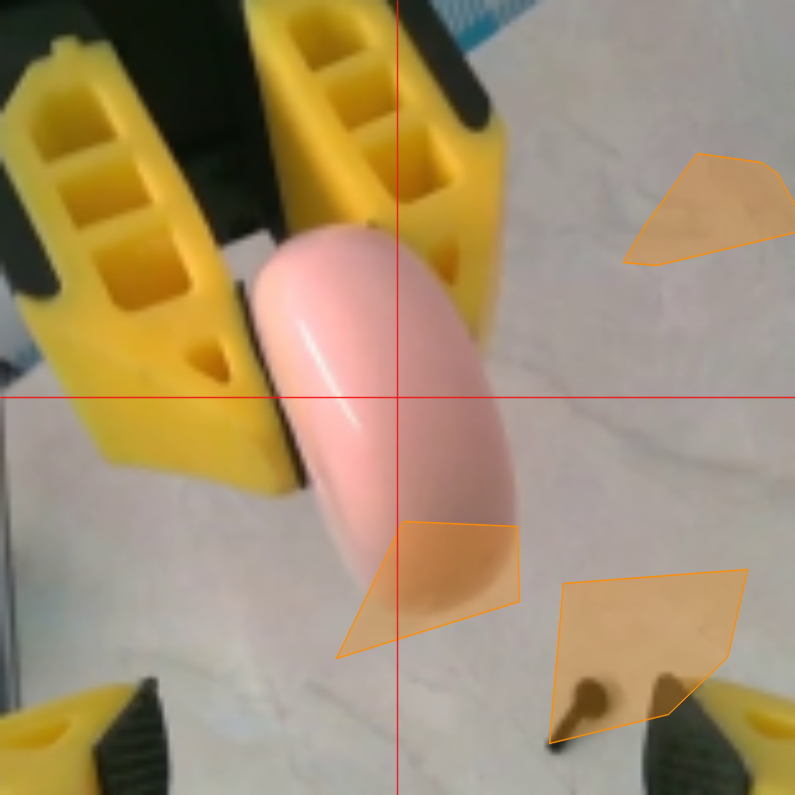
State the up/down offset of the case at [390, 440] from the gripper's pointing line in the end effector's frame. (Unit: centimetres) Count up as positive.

2.6

